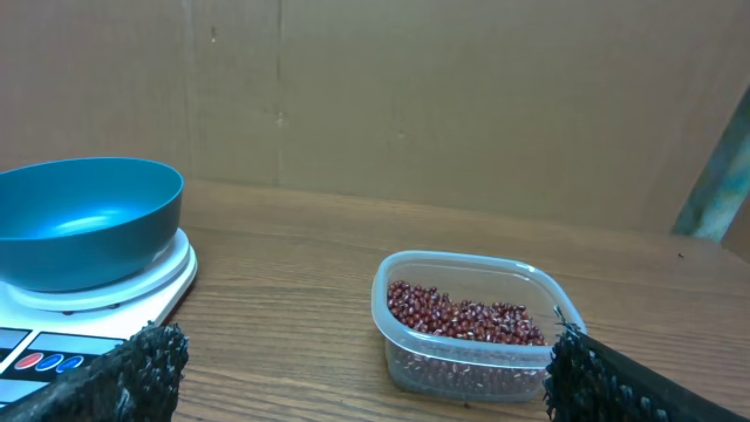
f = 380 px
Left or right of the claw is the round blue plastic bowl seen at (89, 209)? Left
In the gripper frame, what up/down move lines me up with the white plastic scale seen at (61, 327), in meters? 0.135 m down
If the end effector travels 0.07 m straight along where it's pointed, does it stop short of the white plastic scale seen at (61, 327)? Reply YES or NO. YES
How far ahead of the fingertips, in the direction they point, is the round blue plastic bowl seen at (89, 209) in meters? 0.292 m
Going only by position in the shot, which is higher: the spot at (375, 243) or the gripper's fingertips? The spot at (375, 243)
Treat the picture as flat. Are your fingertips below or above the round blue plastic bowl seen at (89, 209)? Below
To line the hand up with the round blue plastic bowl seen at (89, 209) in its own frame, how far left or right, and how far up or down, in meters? 0.303 m to the left, then 0.096 m down
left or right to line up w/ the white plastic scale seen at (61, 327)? Left
